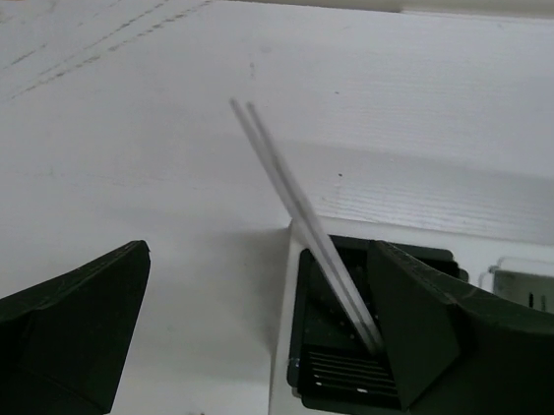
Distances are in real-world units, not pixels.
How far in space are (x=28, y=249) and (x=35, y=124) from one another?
112 millimetres

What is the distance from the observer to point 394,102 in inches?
13.47

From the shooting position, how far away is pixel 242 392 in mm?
310

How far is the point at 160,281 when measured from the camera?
32.2cm

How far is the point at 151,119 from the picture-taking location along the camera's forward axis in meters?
0.340

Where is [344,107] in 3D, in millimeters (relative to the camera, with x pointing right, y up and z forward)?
(60, 88, 342)

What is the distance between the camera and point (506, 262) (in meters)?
0.194

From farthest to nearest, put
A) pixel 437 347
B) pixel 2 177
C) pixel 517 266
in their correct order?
pixel 2 177 → pixel 517 266 → pixel 437 347

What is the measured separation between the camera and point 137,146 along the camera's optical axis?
1.107ft

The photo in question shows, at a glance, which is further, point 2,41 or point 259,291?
point 2,41

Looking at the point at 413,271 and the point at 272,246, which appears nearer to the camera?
the point at 413,271

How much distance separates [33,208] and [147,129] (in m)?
0.120

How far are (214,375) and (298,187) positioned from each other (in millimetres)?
170

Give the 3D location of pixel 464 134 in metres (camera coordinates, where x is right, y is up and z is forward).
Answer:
(0.165, 0.064, 0.339)

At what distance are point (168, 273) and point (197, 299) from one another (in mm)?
32

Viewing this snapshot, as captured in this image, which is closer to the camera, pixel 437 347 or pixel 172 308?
pixel 437 347

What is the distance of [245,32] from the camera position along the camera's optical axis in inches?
13.81

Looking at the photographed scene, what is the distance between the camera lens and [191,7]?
35.4 cm

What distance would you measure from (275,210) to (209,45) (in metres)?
0.164

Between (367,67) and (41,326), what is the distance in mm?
334

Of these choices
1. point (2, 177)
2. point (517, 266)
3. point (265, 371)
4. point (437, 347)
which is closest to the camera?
point (437, 347)

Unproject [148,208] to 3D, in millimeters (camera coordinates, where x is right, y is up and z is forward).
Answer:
(-111, -1, 330)

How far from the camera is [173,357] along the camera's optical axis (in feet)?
1.030
